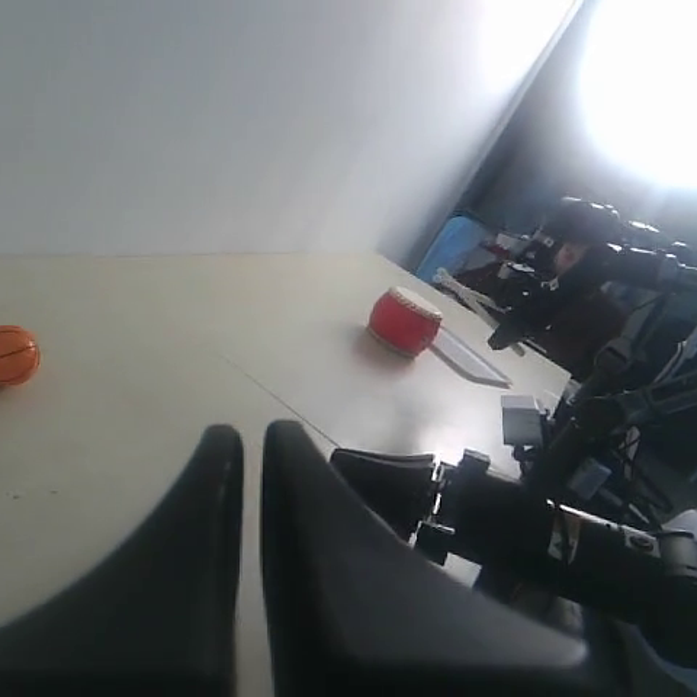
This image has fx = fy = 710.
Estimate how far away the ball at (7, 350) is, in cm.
68.6
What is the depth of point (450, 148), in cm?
208.3
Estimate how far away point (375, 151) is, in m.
1.68
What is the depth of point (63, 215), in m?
0.97
